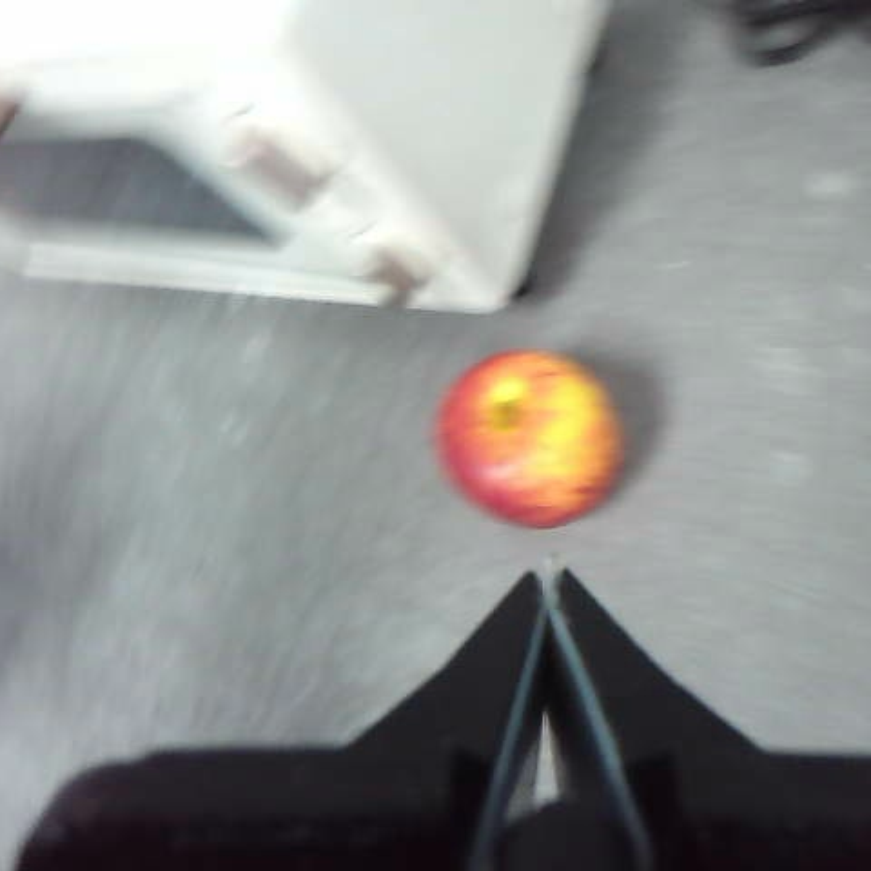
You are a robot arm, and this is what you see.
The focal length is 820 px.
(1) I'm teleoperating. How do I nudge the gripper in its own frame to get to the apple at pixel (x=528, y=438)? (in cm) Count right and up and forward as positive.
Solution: [-0.8, -4.7, 18.8]
